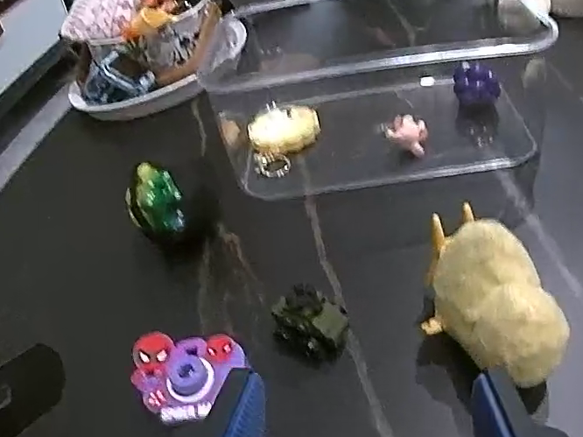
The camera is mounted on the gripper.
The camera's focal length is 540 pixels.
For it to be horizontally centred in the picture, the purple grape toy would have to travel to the left.
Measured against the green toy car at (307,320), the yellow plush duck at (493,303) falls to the right in the image.
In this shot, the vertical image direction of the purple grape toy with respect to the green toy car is up.
